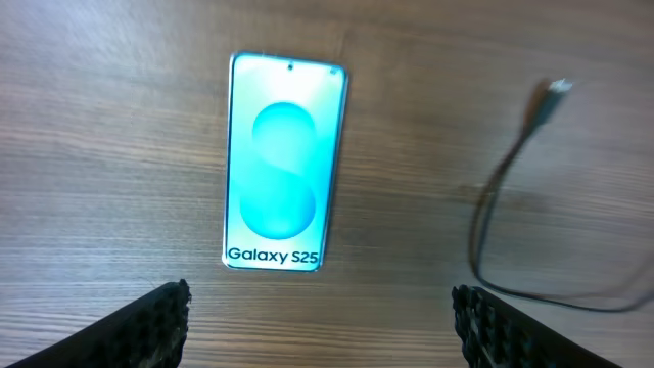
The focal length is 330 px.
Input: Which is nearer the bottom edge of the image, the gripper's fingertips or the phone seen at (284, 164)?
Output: the gripper's fingertips
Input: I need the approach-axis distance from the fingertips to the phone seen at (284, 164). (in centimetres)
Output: 12.8 cm
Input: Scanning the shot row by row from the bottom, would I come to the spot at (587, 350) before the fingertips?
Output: yes
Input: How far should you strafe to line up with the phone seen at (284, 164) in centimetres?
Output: left: 2.7 cm
